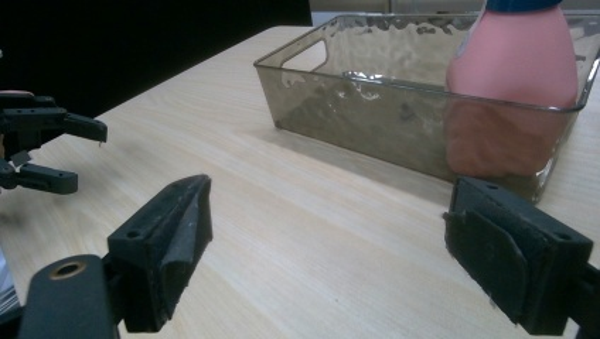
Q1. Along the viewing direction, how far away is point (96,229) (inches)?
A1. about 11.3 inches

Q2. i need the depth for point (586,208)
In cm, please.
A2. about 20.0 centimeters

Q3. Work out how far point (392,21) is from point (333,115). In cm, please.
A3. about 15.7 centimeters

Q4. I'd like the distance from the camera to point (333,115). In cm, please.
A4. about 27.5 centimeters

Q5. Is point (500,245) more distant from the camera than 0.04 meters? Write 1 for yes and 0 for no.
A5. 1

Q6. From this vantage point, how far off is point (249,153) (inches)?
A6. about 12.9 inches

